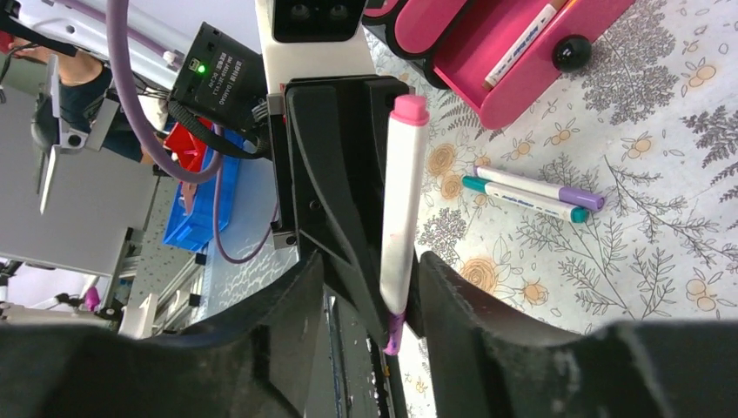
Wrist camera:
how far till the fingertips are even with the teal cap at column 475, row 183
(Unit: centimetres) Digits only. 17.3
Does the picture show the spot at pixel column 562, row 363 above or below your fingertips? Below.
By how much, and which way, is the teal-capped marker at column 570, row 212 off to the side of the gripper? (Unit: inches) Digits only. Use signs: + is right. 5.9
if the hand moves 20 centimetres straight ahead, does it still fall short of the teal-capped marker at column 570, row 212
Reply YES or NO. NO.
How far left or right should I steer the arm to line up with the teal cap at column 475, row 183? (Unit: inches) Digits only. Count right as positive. 3.9
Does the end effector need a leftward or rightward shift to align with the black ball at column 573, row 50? right
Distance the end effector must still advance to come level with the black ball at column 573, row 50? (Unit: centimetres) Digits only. 21.6
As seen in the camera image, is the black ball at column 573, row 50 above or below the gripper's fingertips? Above.
